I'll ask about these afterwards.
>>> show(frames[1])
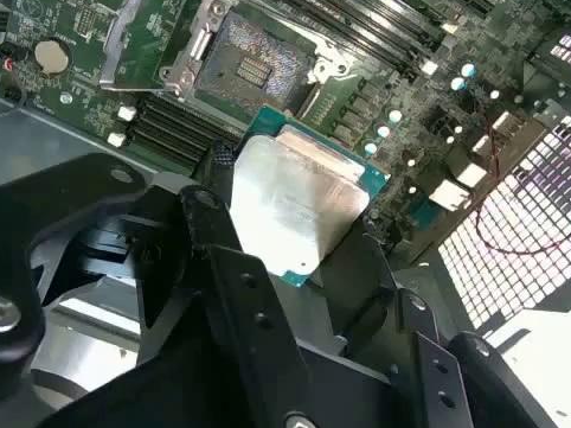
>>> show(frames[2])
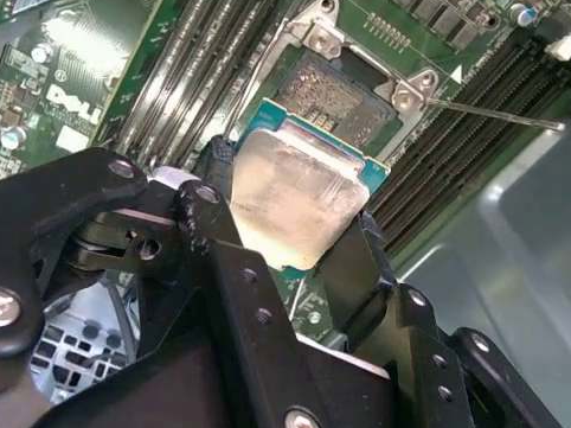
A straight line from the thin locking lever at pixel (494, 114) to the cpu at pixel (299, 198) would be 0.126m long.
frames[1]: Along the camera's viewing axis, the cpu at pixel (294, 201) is 0.144m out.
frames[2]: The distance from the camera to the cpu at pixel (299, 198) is 0.143m.
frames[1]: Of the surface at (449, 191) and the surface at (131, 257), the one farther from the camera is the surface at (449, 191).
